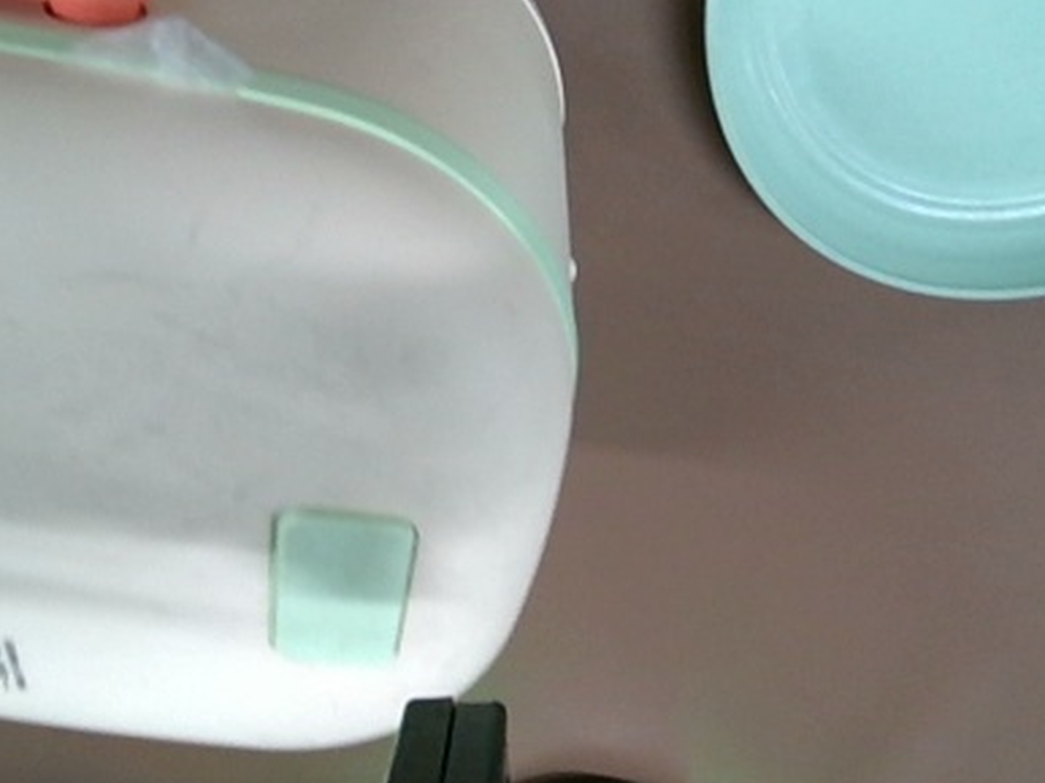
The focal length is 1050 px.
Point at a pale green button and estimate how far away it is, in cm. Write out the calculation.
Position in the image: (339, 564)
Edges: (271, 581), (406, 594)
Apparent size = √((406 − 271)² + (594 − 581)²) = 136 px
Real size ≈ 2.5 cm
Distance = focal length × real size / apparent size = 1050 × 2.5 / 136 = 19.3 cm
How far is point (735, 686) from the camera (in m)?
0.53
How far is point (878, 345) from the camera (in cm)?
38.7
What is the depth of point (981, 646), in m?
0.50
